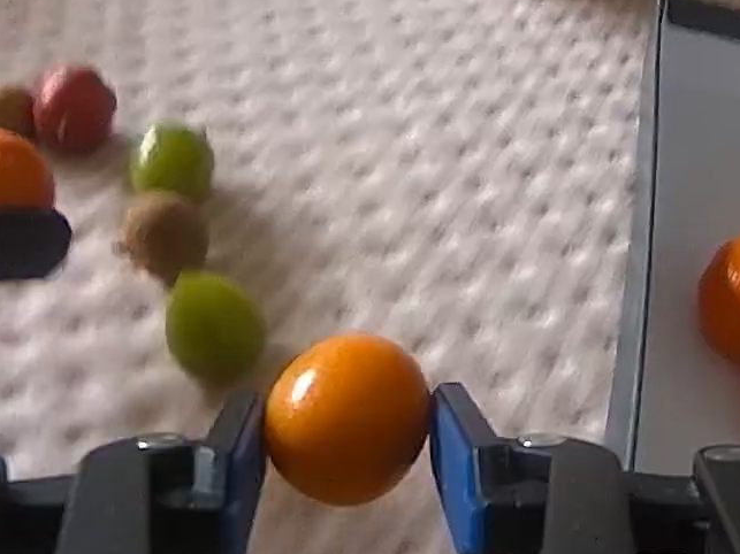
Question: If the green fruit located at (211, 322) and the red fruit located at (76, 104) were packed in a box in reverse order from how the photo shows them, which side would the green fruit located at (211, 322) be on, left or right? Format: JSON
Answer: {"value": "left"}

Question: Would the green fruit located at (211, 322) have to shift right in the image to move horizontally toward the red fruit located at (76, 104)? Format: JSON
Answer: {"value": "no"}

